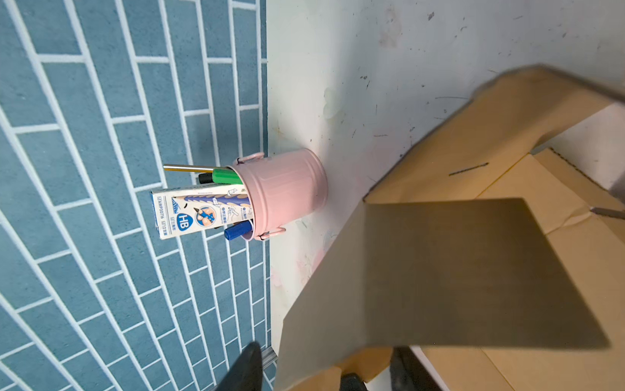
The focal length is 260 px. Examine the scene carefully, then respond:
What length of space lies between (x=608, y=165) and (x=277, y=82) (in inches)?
14.60

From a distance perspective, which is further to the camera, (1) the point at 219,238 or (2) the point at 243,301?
(2) the point at 243,301

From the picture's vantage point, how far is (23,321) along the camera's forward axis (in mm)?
365

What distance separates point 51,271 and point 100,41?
290 millimetres

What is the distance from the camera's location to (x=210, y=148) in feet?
1.40

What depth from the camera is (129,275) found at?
43.4 cm

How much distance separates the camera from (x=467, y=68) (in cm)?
19.6

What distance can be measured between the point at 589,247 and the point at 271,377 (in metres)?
0.85

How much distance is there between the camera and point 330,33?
29.7 centimetres

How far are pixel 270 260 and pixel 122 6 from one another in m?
0.48

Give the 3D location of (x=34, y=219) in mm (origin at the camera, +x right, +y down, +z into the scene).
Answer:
(-338, 28, 327)

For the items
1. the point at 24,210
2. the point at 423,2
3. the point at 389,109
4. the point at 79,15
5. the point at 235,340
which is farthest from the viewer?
the point at 235,340

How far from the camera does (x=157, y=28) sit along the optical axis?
1.067 ft

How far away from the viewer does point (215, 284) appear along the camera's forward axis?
0.56m

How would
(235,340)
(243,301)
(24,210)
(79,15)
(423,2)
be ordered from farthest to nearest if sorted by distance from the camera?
(235,340)
(243,301)
(24,210)
(79,15)
(423,2)

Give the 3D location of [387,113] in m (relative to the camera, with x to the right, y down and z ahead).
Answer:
(0.077, -0.077, 0.262)

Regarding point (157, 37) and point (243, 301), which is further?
point (243, 301)

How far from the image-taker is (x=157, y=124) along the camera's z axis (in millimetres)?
367

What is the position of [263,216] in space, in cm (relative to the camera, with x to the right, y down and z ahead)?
(-5.9, 2.6, 31.7)

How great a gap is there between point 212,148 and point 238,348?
560 mm

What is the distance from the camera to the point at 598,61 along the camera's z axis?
143 mm

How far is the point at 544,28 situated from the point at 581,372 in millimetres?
228

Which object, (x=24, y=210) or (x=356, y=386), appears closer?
(x=356, y=386)
